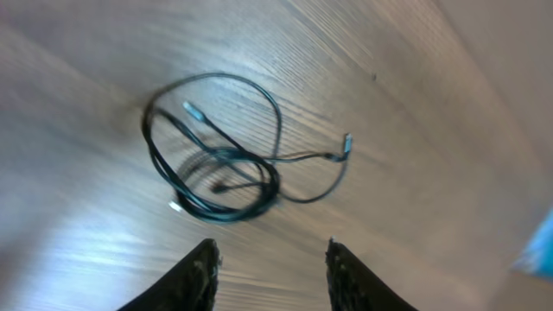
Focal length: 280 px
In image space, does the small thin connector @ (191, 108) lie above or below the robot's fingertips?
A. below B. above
B. above

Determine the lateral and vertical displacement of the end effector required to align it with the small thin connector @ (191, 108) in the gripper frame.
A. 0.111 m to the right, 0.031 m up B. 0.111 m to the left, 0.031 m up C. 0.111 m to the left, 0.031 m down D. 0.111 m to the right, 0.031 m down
C. 0.111 m to the left, 0.031 m down

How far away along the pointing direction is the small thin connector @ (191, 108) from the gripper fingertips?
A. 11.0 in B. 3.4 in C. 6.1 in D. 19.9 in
A. 11.0 in

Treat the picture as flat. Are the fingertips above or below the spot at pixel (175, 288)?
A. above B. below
A. above

